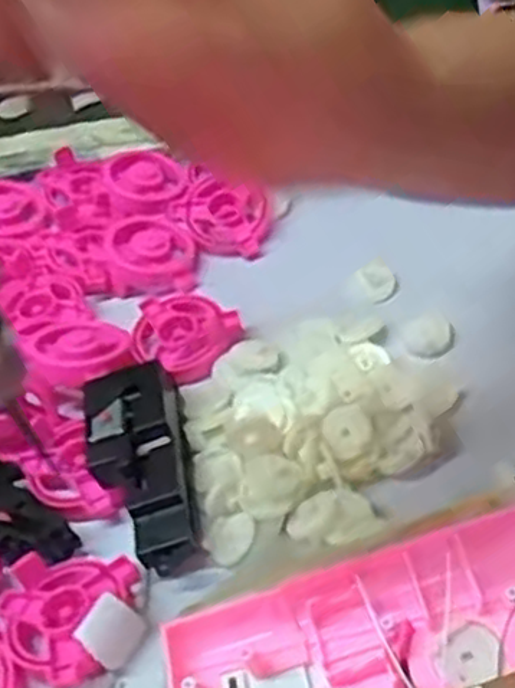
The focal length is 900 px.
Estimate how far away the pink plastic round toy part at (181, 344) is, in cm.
45.1
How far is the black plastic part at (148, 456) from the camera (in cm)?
39.1
